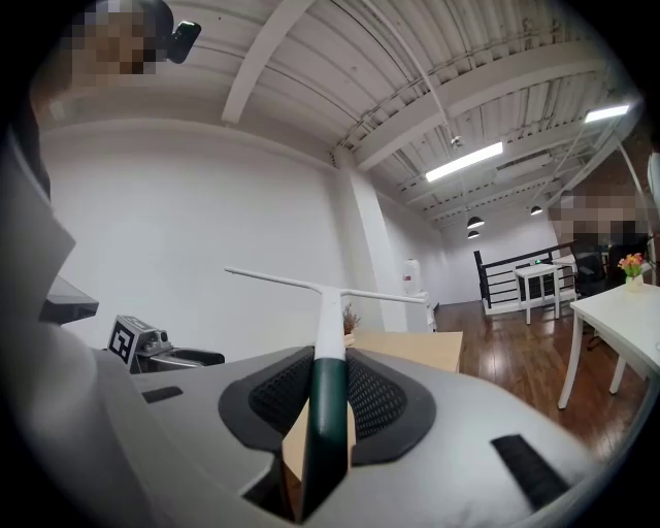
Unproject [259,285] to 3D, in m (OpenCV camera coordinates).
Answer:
(-0.499, 0.146, 1.025)

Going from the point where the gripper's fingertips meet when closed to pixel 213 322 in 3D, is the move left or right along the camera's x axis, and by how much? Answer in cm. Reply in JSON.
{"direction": "left", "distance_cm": 70.3}

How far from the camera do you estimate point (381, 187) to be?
2573 mm

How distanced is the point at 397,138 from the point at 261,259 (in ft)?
6.121

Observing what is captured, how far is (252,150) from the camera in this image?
3.804 feet

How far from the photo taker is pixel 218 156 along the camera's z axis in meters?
0.945

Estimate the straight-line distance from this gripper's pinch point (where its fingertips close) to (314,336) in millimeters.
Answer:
1251

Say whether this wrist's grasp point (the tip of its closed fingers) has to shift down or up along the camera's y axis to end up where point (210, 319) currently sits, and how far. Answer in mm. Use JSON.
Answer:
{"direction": "down", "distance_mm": 279}

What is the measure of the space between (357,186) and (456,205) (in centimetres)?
419.0

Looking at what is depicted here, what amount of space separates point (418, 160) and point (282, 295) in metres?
2.974

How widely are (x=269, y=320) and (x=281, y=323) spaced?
0.090 m

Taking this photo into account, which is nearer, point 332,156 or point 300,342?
point 300,342

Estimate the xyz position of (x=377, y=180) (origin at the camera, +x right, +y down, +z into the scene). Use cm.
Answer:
(85.3, -151.3, 256.3)

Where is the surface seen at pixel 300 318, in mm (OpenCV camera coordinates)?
(-239, 426, 1181)

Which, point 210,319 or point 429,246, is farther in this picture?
point 429,246

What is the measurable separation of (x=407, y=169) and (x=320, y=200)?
2043 mm

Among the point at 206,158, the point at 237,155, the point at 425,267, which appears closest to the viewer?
the point at 206,158

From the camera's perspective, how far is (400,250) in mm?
2687

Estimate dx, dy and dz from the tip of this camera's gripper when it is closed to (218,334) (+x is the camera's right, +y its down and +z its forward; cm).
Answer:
(-68.0, 37.6, 67.3)

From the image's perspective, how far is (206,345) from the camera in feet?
2.357

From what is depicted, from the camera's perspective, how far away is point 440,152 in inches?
77.51

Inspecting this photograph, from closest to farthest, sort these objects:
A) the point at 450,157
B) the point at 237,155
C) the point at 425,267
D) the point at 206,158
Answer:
the point at 206,158 < the point at 237,155 < the point at 450,157 < the point at 425,267

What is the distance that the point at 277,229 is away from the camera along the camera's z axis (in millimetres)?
1202

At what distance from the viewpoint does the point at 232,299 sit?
0.889 meters

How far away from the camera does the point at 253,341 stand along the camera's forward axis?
0.909 metres

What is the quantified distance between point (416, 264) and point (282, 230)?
1691 millimetres

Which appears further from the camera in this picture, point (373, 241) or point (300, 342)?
point (373, 241)
